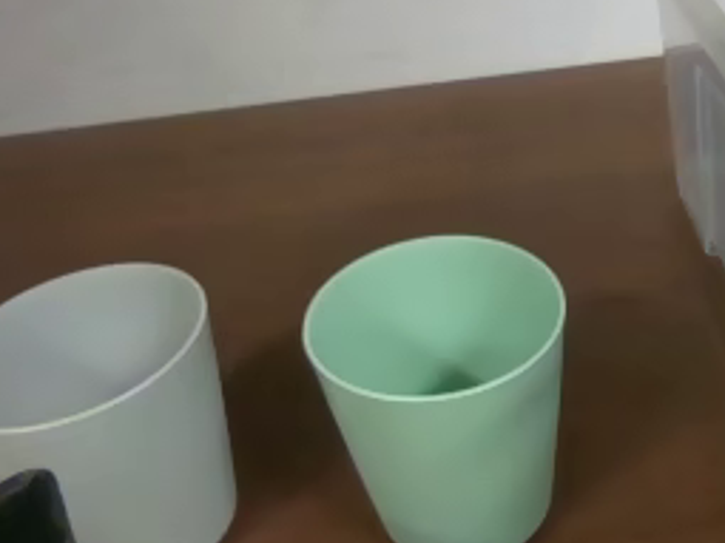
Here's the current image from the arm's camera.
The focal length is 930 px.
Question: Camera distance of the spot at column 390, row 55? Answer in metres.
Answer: 0.62 m

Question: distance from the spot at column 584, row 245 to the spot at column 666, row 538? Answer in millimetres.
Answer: 172 mm

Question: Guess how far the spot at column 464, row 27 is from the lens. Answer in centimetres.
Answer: 60 cm

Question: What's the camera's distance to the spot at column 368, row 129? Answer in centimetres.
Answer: 58 cm

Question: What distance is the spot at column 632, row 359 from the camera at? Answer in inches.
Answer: 14 in

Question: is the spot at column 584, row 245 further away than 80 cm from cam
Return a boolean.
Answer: false

